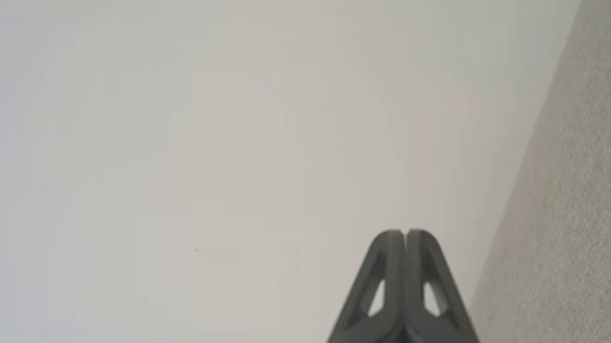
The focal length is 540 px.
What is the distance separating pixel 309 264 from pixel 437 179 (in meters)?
0.234

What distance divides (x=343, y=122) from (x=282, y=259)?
25.1 centimetres

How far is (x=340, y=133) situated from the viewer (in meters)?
0.652

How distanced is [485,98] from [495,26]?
89 millimetres

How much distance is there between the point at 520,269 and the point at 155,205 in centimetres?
53.0

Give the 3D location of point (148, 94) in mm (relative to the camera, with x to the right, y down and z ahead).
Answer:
(-176, -89, 651)

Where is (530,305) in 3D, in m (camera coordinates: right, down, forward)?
(0.138, 0.083, 0.317)

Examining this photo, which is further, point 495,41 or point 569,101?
point 495,41

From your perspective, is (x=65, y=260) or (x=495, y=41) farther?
(x=65, y=260)

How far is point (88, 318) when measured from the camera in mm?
889

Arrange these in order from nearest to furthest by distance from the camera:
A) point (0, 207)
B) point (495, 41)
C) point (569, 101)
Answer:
point (569, 101), point (495, 41), point (0, 207)

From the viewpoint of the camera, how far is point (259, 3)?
565mm

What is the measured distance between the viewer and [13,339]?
876mm

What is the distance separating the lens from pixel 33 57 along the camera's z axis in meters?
0.629

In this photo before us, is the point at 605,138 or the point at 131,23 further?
the point at 131,23

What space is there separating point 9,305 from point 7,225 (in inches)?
5.71

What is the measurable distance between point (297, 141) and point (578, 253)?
44.1 centimetres

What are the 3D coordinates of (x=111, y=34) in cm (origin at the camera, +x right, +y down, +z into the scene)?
(-20.2, -14.6, 60.6)

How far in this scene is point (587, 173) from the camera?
0.257 metres

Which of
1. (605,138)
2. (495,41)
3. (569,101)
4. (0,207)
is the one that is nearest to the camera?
(605,138)

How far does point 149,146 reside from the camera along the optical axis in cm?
69.7

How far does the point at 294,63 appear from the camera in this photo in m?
0.602

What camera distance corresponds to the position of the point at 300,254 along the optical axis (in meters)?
0.786
